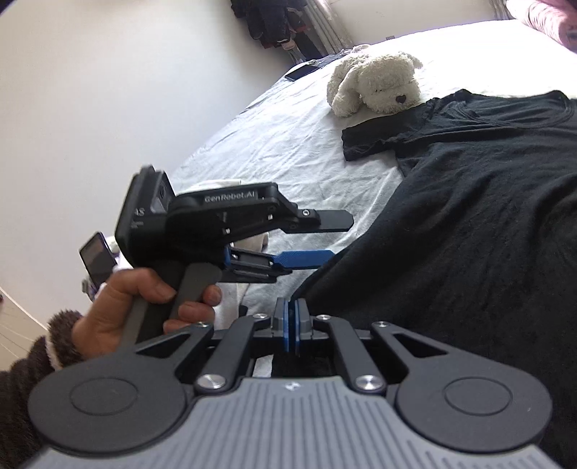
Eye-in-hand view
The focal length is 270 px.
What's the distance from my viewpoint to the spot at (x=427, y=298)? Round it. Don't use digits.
Eighteen centimetres.
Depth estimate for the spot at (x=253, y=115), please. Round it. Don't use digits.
One hundred eight centimetres.
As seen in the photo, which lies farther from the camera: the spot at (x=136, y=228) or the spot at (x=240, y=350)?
The spot at (x=136, y=228).
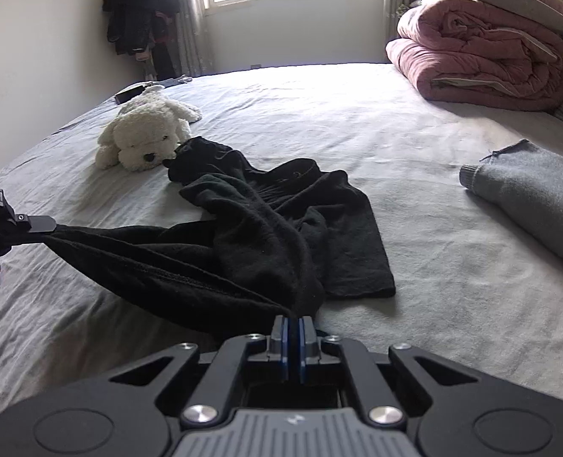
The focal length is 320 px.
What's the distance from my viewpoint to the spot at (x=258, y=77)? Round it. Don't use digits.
One hundred sixteen centimetres.
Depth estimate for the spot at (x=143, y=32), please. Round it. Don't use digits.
One hundred ninety-one centimetres.
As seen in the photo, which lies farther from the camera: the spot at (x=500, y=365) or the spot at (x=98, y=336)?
The spot at (x=98, y=336).
